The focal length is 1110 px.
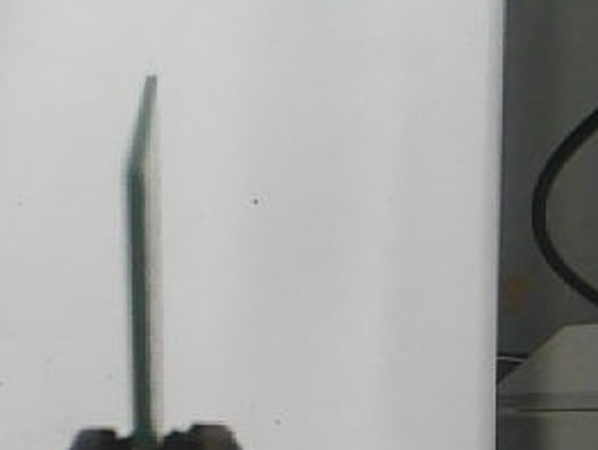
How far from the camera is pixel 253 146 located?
14.64 inches

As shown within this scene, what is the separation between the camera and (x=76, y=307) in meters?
0.342

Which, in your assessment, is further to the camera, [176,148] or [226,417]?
[176,148]

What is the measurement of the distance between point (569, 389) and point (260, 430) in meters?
0.563

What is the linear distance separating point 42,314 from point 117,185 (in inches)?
1.95

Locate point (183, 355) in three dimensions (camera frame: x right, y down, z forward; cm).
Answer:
(-3.6, 4.1, 34.5)

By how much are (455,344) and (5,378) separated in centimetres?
14.3

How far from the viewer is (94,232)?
351mm

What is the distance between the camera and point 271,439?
343 millimetres

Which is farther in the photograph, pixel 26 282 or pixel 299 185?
pixel 299 185

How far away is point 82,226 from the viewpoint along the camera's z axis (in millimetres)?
351

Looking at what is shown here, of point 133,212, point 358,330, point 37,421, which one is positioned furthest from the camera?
point 358,330

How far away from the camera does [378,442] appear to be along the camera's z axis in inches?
13.79

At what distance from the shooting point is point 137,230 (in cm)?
20.1

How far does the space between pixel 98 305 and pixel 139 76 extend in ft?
0.264

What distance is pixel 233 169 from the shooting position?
368 mm

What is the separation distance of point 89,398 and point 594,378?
1.928 ft

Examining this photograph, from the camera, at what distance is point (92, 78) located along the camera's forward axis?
36.7 cm

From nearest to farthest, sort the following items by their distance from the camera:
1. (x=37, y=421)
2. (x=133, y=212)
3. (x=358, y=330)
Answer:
(x=133, y=212)
(x=37, y=421)
(x=358, y=330)

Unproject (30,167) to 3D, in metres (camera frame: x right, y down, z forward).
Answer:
(-0.086, -0.019, 0.353)

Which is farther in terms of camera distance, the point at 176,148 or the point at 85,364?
the point at 176,148

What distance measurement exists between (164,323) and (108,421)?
0.036 m

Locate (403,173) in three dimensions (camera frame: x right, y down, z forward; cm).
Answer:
(3.4, -1.7, 38.0)
